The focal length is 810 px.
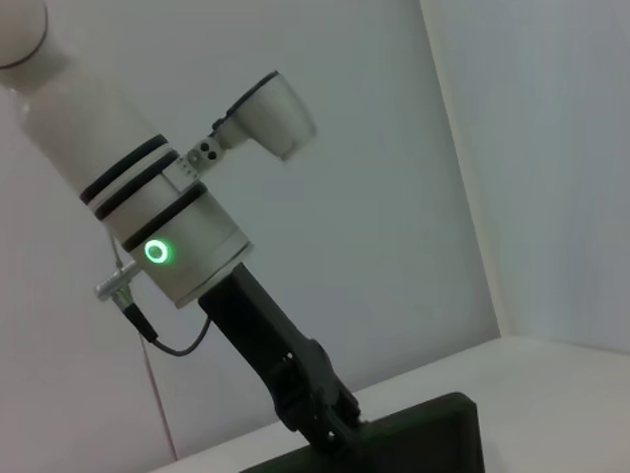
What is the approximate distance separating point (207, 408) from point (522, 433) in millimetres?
348

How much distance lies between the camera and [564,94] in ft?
2.36

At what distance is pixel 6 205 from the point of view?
78.9 cm

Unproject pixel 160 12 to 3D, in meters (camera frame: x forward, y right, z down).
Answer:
(0.828, -0.156, -0.226)

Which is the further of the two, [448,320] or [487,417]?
[448,320]

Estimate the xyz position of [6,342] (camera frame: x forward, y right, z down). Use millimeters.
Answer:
(789, -290, 100)

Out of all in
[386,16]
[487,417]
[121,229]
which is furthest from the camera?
[386,16]

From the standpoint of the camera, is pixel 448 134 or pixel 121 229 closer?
pixel 121 229

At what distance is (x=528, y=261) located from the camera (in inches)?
33.46

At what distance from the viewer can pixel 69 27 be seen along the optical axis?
31.56 inches

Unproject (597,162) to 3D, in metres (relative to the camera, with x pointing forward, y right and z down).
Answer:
(0.700, 0.247, -0.065)

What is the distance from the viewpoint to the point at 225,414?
2.787 feet

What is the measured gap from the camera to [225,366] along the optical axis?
852 millimetres

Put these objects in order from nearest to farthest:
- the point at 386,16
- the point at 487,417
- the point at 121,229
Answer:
the point at 121,229 → the point at 487,417 → the point at 386,16

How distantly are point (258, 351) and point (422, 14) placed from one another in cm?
58.1

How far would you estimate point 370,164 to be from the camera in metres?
0.91

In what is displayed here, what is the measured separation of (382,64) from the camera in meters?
0.91

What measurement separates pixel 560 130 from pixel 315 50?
28.8cm

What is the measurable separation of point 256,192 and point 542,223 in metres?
0.30

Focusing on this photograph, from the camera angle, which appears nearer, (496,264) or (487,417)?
(487,417)

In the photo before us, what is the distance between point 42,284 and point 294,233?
0.26 metres

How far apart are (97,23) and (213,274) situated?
0.47 metres

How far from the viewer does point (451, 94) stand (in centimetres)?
90.8
